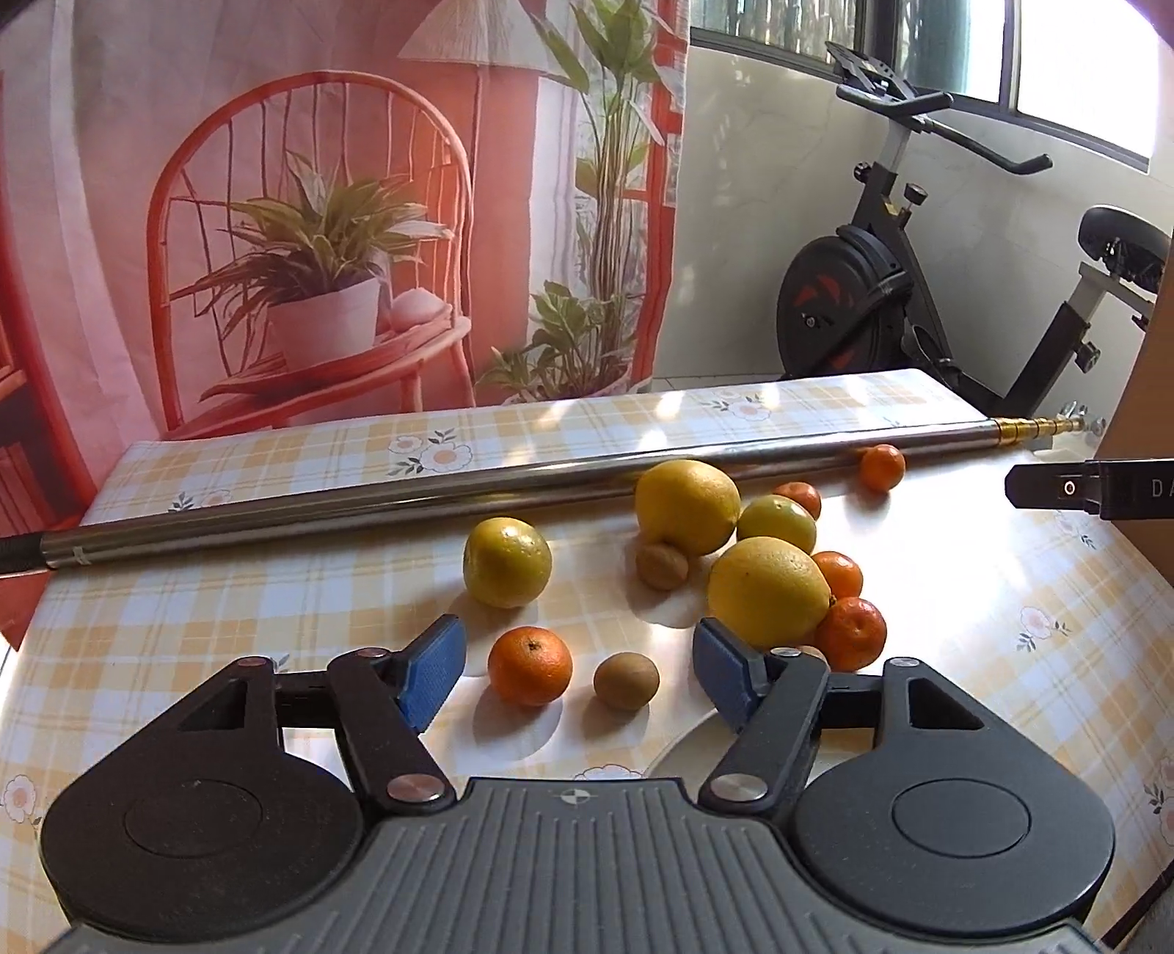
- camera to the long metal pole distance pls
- around 13.6in
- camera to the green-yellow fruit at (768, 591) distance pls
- around 9.7in
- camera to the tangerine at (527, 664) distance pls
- around 9.0in
